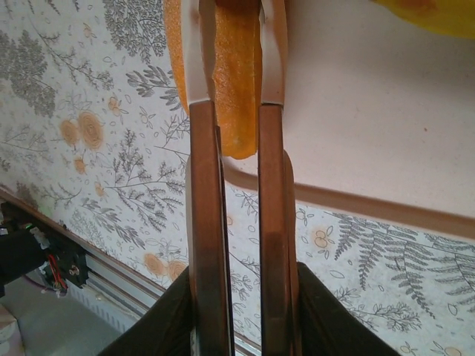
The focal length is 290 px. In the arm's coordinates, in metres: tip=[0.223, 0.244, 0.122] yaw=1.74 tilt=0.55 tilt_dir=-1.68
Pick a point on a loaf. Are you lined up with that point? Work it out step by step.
Loaf: at (237, 111)
Going straight down, the gripper lands at: (330, 181)
Offset right in the image ≈ -0.033 m
Offset up in the image ≈ 0.048 m
Image right, in the arm's axes = (cos(yaw), sin(yaw)) = (cos(1.74), sin(1.74)) = (-0.168, 0.986)
Image up, in the arm's axes = (-sin(yaw), cos(yaw)) = (-0.986, -0.168)
Move = offset right · image right + offset up · image up = -0.033 · (-0.168, 0.986) + 0.048 · (-0.986, -0.168) = (-0.042, -0.041) m
Target = tip + move = (0.223, 0.244) + (-0.042, -0.041) = (0.181, 0.203) m
Distance to move = √((-0.042)² + (-0.041)²) = 0.059 m
Lined up (within 0.02 m)? 0.059 ≥ 0.02, so no
